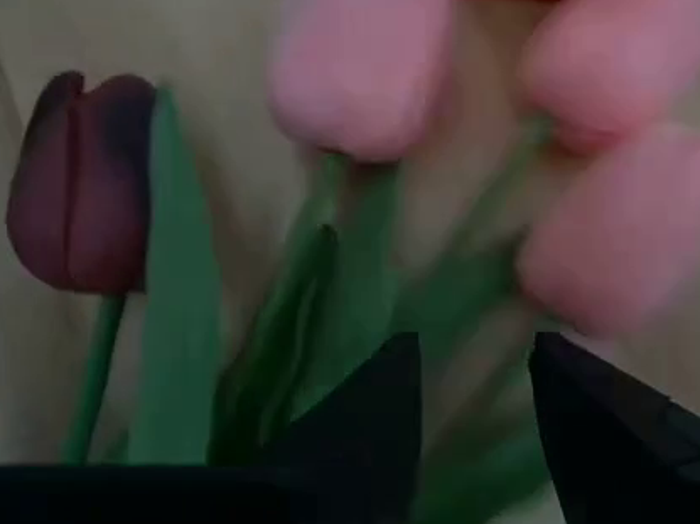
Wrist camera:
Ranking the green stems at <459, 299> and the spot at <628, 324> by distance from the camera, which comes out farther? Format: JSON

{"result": "green stems at <459, 299>"}

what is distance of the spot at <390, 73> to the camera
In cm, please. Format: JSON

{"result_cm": 10.7}

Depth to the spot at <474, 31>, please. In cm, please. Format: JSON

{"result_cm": 13.1}

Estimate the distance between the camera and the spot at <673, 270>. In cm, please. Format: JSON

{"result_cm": 9.8}

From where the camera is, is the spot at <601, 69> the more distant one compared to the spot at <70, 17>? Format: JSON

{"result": false}

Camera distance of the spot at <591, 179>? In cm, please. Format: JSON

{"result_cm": 10.6}

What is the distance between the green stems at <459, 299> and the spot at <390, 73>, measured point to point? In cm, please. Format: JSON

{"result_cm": 5.1}

